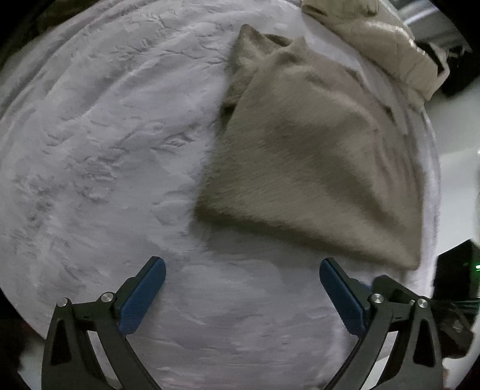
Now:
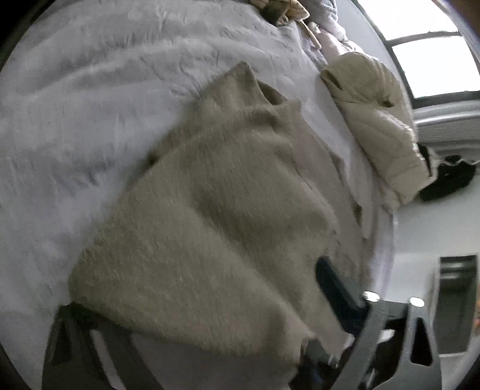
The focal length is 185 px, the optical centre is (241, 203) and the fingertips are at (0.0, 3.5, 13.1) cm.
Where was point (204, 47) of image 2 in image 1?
[207, 25]
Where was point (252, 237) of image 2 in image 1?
[320, 138]
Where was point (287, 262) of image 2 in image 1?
[351, 155]
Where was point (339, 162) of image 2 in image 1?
[355, 74]
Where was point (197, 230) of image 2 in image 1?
[281, 146]
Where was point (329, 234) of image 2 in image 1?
[373, 131]
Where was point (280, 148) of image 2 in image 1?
[307, 74]
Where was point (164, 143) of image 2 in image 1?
[230, 95]
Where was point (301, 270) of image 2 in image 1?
[364, 161]
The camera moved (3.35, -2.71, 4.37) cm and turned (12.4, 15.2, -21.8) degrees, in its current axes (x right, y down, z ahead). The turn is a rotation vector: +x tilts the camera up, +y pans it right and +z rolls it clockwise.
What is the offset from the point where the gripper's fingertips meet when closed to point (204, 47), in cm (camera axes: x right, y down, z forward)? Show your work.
Same point in image 1: (207, 25)
Lens distortion: too large to triangulate
Estimated depth ≈ 14.4 cm
Right of the camera ≈ -4.1 cm
Down from the camera ≈ -17.0 cm
Offset = (right, down, depth) - fingertips = (-4.1, -17.0, 14.4) - (0.0, 3.5, 13.1) = (-4.1, -20.5, 1.3) cm
Would closing now pinch that exact spot? no
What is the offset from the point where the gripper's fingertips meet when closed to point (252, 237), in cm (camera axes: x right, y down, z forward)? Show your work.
Same point in image 1: (320, 138)
Lens distortion: too large to triangulate
Estimated depth ≈ 14.0 cm
Right of the camera = (x - centre x) * depth / focal length = (252 - 241) * 14.0 / 185 = 0.8 cm
Down from the camera = (y - centre y) * depth / focal length = (237 - 203) * 14.0 / 185 = 2.6 cm
Offset = (right, down, depth) - fingertips = (0.8, 2.6, 14.0) - (0.0, 3.5, 13.1) = (0.8, -0.9, 0.9) cm
Would closing now pinch that exact spot? maybe
